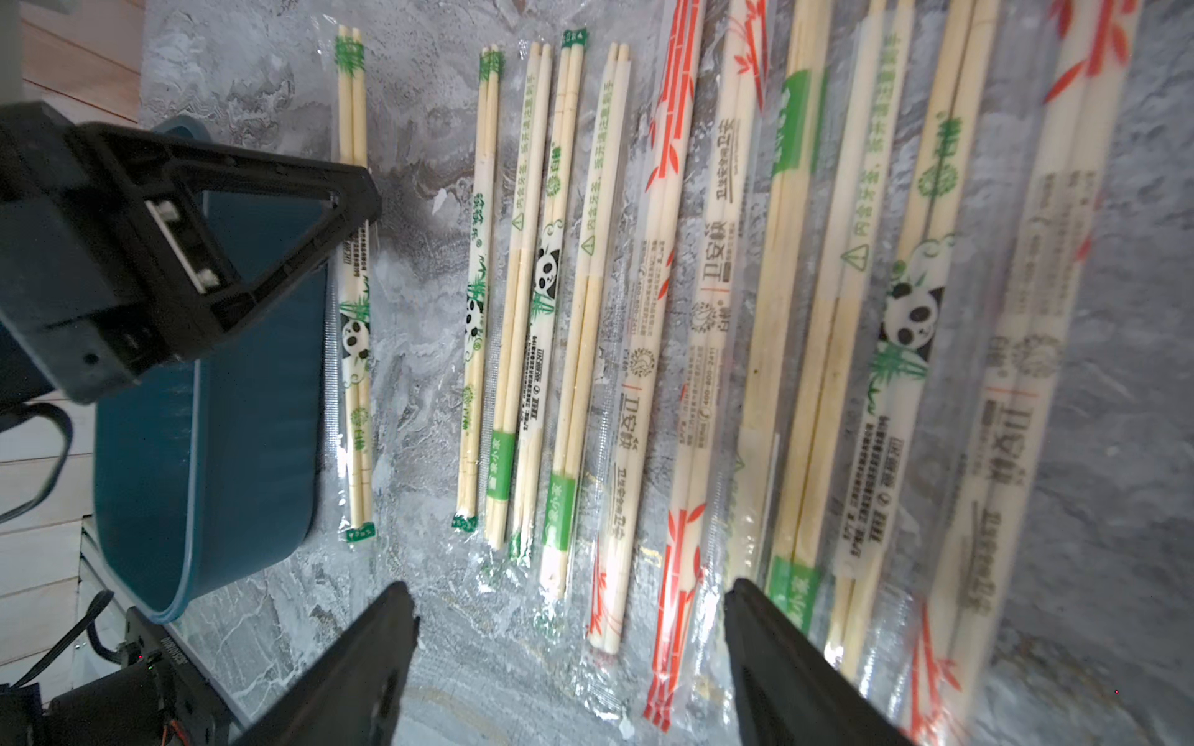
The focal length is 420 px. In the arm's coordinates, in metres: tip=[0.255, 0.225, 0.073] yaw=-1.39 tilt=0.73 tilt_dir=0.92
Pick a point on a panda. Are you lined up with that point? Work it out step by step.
Panda: pixel (910, 314)
Spot straight below the gripper: (662, 533)
Offset right in the image ~ 0.069 m
Offset up in the image ~ 0.065 m
Image right, in the arm's axes = (cos(yaw), sin(yaw)) = (cos(-1.39), sin(-1.39)) = (0.180, -0.984)
Image up, in the arm's axes = (-sin(yaw), cos(yaw)) = (0.984, 0.180)
Move = offset right * image right + offset up * image up = 0.069 * (0.180, -0.984) + 0.065 * (0.984, 0.180) = (0.076, -0.056) m
New position = tip + move = (0.255, 0.225) + (0.076, -0.056) = (0.331, 0.169) m
Distance to move = sqrt(0.076**2 + (-0.056)**2) = 0.094 m
Lined up (within 0.02 m)? 0.094 >= 0.02, so no
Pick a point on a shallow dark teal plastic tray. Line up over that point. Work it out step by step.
Shallow dark teal plastic tray: pixel (209, 439)
Spot straight below the gripper: (662, 533)
Offset right in the image ~ -0.192 m
Offset up in the image ~ 0.023 m
Image right, in the arm's axes = (cos(yaw), sin(yaw)) = (cos(-1.39), sin(-1.39)) = (0.180, -0.984)
Image up, in the arm's axes = (-sin(yaw), cos(yaw)) = (0.984, 0.180)
Move = offset right * image right + offset up * image up = -0.192 * (0.180, -0.984) + 0.023 * (0.984, 0.180) = (-0.012, 0.193) m
New position = tip + move = (0.255, 0.225) + (-0.012, 0.193) = (0.243, 0.418) m
Distance to move = sqrt((-0.012)**2 + 0.193**2) = 0.193 m
Lined up to begin with (within 0.02 m)? 0.193 >= 0.02, so no
